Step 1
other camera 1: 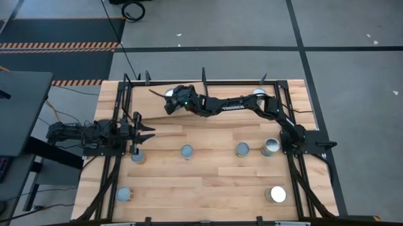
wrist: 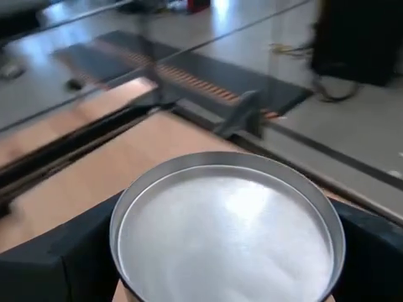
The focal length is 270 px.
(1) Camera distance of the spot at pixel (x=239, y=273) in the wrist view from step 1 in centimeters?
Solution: around 7.6 centimetres
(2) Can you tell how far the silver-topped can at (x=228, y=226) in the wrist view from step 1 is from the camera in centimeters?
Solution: around 8.7 centimetres
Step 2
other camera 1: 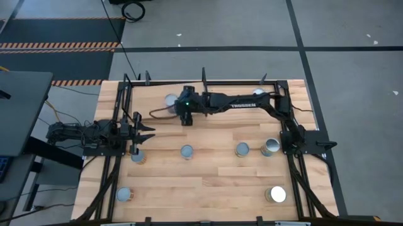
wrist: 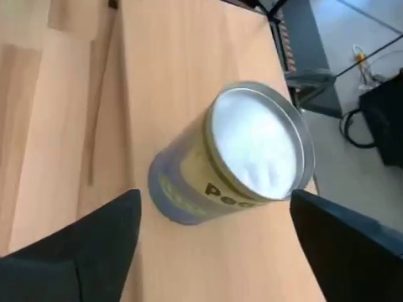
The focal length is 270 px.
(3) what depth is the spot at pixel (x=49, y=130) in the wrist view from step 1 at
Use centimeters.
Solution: around 42.1 centimetres
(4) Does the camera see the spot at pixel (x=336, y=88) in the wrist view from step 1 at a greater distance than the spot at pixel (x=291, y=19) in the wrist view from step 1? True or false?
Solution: false
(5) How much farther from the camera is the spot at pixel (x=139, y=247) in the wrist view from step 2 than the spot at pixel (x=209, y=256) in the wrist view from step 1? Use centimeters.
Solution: 11.3 centimetres
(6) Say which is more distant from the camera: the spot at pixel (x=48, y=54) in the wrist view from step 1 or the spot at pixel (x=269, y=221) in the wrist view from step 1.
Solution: the spot at pixel (x=48, y=54) in the wrist view from step 1
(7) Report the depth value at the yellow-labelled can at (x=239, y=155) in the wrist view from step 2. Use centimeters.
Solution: around 13.6 centimetres
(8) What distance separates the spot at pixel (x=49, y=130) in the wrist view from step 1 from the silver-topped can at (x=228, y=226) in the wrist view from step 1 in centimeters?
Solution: around 42.0 centimetres
